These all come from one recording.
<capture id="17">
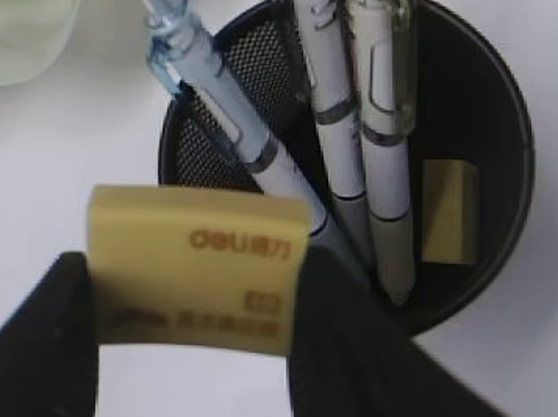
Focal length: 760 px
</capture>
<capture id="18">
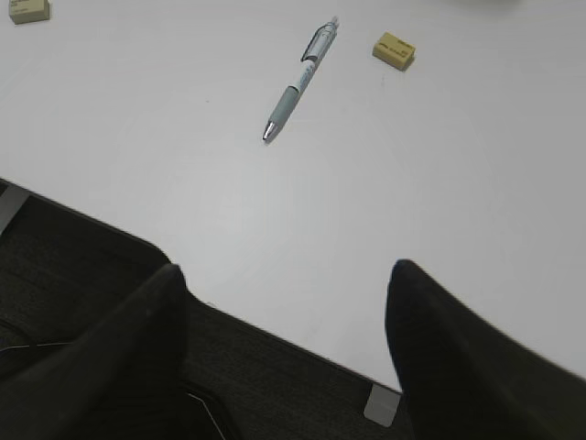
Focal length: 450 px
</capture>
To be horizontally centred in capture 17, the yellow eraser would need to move right.
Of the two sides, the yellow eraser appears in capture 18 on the right.
